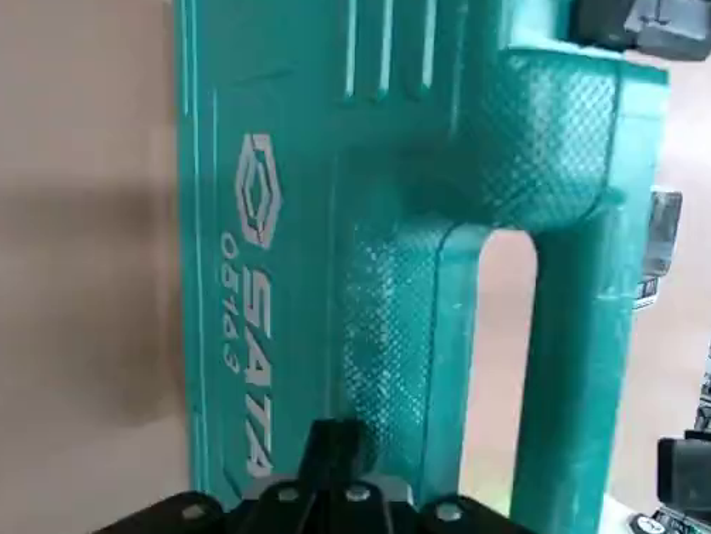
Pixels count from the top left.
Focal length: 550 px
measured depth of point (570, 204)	123 millimeters
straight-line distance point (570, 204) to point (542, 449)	67 millimeters
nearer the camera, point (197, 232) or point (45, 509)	Point (197, 232)
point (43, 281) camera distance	301 millimeters
